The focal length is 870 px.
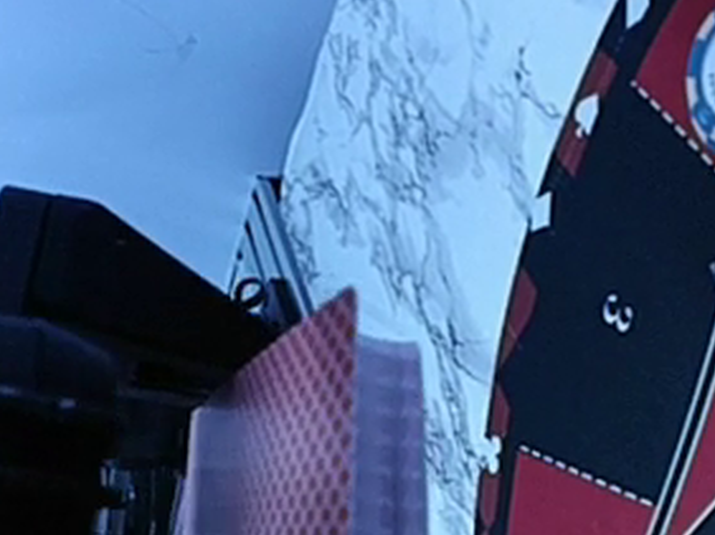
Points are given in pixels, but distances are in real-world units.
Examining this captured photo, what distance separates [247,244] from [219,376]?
1.878 ft

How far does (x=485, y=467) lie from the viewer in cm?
33.3

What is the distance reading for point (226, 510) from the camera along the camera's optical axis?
0.454 feet

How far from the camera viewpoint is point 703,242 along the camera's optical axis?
23.5 centimetres

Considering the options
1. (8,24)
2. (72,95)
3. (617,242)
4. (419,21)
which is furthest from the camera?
(72,95)

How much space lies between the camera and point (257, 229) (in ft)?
2.26

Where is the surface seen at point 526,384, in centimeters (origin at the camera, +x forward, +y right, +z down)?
(31.4, 6.1, 4.3)

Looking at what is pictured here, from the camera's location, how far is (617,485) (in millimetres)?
259

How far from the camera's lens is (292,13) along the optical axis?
625 mm

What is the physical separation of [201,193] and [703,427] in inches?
21.50

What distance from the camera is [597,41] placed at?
287mm

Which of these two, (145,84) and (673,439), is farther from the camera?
(145,84)

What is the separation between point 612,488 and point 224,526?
161 mm

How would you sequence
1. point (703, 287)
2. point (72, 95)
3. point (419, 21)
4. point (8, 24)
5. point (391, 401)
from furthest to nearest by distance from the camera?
point (72, 95)
point (8, 24)
point (419, 21)
point (703, 287)
point (391, 401)

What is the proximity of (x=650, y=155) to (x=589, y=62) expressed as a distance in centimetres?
5.1

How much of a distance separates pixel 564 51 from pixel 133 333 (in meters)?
0.22

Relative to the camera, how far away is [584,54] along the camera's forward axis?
0.980 feet

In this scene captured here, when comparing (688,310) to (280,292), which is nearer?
(688,310)

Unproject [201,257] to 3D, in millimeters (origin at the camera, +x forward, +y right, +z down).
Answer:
(757, -136, -8)

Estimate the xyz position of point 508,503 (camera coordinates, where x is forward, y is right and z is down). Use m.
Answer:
(0.315, 0.056, 0.088)

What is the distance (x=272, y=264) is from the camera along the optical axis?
642 millimetres

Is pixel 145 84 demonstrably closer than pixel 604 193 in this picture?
No

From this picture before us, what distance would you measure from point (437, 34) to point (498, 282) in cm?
14.1
